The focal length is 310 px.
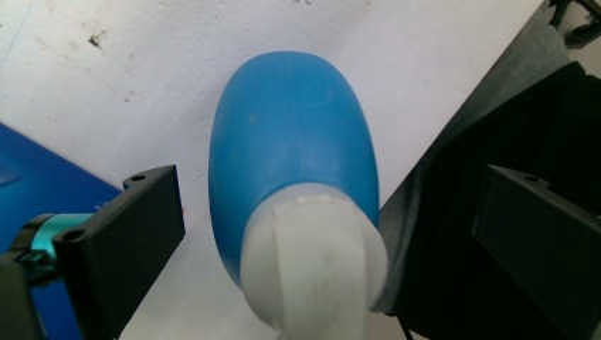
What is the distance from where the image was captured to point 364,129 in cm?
9.3

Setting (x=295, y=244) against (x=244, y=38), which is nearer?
(x=295, y=244)

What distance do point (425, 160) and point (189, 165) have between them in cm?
31.4

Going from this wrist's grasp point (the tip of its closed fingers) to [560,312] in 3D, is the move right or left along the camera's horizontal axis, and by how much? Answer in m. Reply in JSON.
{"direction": "right", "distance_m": 0.050}

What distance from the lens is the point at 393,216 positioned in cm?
41.4

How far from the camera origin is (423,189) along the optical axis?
41.5cm

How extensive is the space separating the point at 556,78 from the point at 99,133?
484 millimetres

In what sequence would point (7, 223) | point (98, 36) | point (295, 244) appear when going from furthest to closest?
1. point (98, 36)
2. point (7, 223)
3. point (295, 244)

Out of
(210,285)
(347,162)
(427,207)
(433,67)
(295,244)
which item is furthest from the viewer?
(427,207)

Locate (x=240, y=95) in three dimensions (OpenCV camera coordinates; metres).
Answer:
(-0.017, -0.021, 0.088)

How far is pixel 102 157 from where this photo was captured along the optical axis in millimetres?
234

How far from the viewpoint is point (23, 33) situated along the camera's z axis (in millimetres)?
206

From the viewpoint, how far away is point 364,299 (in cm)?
6.0

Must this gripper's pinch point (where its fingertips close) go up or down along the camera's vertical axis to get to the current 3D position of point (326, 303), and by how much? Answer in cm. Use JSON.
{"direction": "down", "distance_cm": 1.8}

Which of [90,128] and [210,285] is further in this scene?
[210,285]

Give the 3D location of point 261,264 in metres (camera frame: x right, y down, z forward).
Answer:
(-0.008, 0.019, 0.061)

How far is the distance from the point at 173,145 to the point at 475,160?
13.14 inches

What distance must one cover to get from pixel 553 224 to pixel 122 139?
25.5cm

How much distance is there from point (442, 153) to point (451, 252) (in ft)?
0.413

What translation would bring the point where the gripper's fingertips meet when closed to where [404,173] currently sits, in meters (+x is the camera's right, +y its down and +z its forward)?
(0.083, -0.004, 0.159)

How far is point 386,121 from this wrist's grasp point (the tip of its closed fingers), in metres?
0.165

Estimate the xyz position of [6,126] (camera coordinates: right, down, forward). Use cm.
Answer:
(-21.0, -3.1, 21.8)

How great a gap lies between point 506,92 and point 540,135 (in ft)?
0.220

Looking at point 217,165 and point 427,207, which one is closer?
point 217,165

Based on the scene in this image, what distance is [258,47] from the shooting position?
0.229 metres

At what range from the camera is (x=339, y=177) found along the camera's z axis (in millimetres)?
80

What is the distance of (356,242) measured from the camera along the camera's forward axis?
6.2 centimetres
